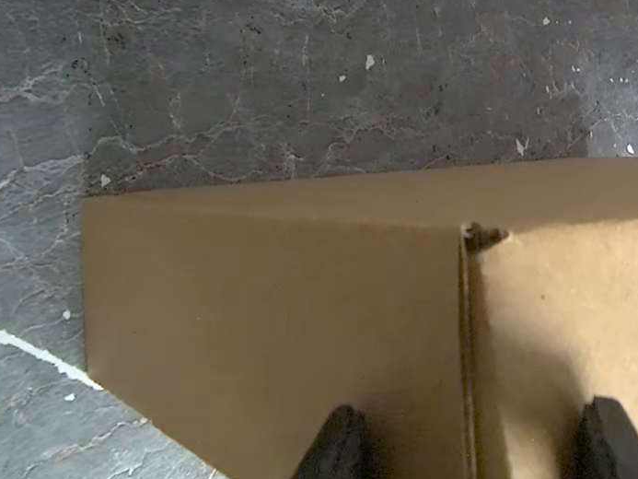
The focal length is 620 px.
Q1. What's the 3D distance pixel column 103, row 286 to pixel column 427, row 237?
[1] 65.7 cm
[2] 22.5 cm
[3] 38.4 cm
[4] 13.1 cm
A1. 4

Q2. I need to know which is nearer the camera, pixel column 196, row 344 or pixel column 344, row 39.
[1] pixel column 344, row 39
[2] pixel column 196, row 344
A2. 2

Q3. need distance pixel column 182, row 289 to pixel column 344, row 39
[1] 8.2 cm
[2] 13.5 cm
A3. 2

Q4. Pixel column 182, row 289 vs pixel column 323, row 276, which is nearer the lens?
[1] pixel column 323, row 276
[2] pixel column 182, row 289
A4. 1

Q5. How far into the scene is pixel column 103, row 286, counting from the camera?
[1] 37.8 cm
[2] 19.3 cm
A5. 2

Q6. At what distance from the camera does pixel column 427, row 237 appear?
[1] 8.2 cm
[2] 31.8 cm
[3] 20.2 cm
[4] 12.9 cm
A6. 1

